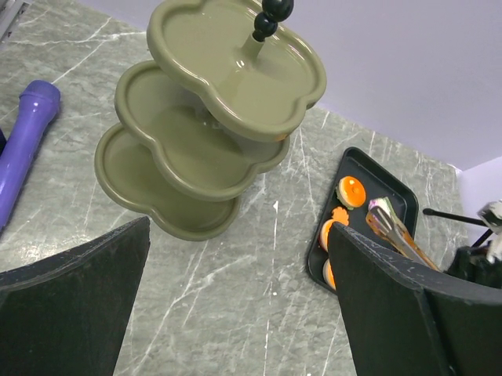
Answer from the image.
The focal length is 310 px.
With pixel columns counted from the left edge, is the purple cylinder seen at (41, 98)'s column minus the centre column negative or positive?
Negative

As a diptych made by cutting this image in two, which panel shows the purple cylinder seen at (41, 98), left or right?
Left

